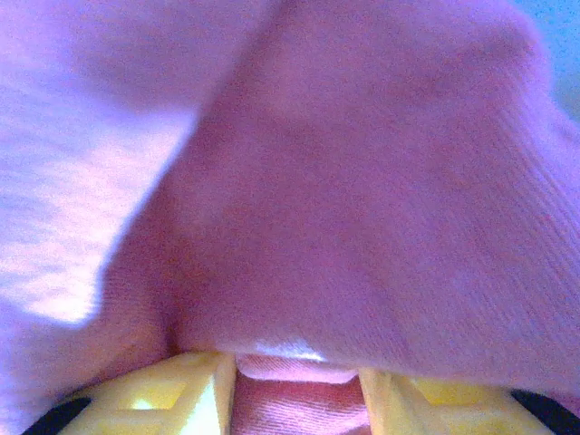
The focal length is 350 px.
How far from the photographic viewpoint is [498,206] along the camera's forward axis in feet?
0.223

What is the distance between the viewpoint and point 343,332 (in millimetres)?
70

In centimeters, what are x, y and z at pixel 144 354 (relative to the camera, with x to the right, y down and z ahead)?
(-3.2, 2.9, 7.5)

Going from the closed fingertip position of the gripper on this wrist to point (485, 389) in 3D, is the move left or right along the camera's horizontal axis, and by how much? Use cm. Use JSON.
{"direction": "right", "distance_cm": 3.4}

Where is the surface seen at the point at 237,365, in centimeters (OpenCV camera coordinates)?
(-1.3, 3.6, 8.5)

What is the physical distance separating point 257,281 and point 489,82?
0.205 feet

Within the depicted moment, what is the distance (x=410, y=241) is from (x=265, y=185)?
0.033 m

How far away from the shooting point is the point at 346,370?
8.2 cm

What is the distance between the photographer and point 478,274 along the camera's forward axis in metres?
0.068

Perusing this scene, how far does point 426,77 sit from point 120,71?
5.9 cm

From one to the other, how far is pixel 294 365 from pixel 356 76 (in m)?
0.065

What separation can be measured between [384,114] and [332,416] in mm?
74

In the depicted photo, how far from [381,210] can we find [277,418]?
0.190 ft

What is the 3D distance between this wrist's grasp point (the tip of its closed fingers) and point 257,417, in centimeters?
1.8

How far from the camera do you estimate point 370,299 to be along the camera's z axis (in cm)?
7.1

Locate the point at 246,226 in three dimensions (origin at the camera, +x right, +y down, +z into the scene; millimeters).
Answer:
(-10, 2, 77)

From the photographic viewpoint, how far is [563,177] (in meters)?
0.064

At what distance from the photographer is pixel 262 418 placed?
8.8cm

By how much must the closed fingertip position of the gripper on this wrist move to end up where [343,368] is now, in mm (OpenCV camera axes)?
(10, -1, -11)

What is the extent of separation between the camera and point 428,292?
2.72 inches

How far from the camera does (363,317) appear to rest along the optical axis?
70 mm
